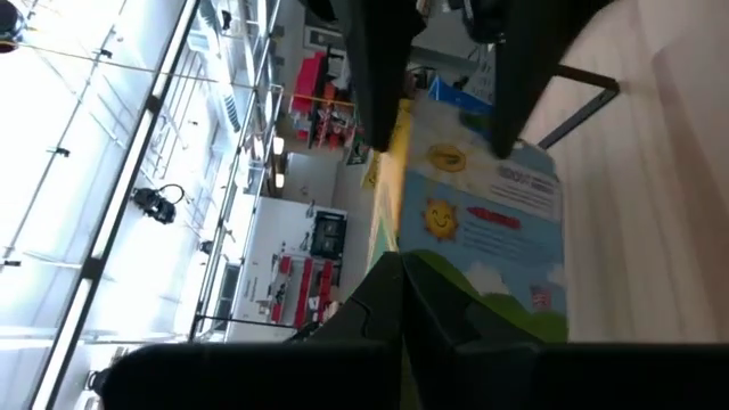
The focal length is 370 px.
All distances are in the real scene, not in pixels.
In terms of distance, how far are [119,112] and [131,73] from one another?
434 mm

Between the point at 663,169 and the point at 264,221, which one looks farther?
the point at 264,221

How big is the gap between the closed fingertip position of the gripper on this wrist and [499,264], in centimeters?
3.6

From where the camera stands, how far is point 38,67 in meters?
2.97

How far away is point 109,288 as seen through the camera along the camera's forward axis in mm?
3756

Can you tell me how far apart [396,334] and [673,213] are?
33.3 cm

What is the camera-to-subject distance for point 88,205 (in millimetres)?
3595

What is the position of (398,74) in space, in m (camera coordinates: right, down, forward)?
(0.013, -0.055, 0.151)

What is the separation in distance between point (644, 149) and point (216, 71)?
5.16m

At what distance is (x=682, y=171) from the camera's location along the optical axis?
0.957 feet

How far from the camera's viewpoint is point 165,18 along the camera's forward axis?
4.15 m

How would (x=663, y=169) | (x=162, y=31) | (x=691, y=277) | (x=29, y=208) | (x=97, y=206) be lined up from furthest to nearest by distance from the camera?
(x=162, y=31), (x=97, y=206), (x=29, y=208), (x=663, y=169), (x=691, y=277)

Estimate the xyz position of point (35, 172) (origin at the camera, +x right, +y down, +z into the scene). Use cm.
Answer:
(-278.8, -30.1, 306.6)

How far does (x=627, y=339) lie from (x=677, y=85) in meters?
0.22

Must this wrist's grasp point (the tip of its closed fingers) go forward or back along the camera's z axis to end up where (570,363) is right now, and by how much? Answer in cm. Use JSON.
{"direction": "back", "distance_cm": 7.5}

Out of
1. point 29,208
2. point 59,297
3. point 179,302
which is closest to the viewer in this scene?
point 29,208

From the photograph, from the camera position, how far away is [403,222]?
113mm

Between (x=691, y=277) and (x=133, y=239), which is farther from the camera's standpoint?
(x=133, y=239)

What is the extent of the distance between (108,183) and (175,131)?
100.9 cm

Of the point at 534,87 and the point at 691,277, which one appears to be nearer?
the point at 534,87

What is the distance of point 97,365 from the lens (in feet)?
12.21

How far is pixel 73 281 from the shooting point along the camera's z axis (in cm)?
353.3

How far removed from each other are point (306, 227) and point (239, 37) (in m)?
2.58

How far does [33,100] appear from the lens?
2981mm

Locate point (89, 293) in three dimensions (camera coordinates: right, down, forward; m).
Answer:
(-2.571, 0.785, 3.372)

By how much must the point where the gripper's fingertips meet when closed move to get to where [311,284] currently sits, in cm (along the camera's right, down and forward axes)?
(-60.2, 78.2, 379.2)

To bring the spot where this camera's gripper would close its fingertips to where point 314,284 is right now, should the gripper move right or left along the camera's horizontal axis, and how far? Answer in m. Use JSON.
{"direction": "left", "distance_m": 0.567}
